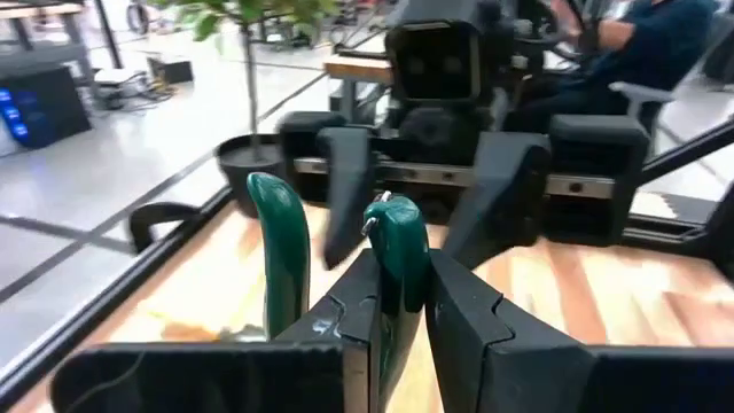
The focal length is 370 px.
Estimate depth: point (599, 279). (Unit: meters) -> 0.494 m
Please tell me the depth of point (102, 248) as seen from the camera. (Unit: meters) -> 1.886 m
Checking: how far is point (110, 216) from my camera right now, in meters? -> 2.132 m
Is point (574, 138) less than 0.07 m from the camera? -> No
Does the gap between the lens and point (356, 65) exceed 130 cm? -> Yes
